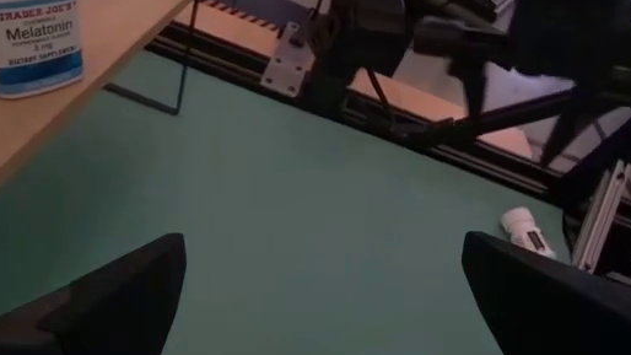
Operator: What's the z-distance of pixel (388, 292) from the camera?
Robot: 38.3 centimetres.
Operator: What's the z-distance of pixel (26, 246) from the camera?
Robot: 29.4 centimetres.
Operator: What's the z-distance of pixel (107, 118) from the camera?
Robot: 40.4 centimetres.
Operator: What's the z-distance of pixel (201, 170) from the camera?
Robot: 40.2 centimetres.
